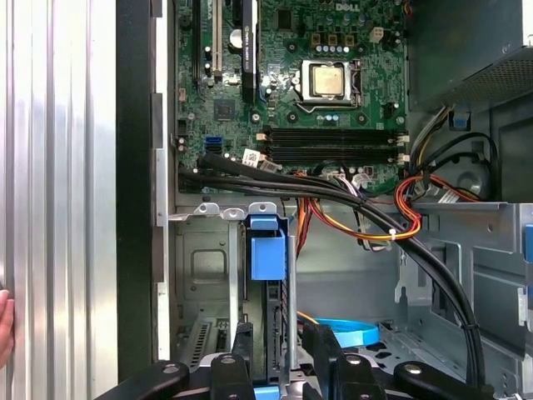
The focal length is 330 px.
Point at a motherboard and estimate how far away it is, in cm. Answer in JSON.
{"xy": [291, 85], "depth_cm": 34.5}
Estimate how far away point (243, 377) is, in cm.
9.3
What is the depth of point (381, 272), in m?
0.37
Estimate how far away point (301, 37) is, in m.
0.34
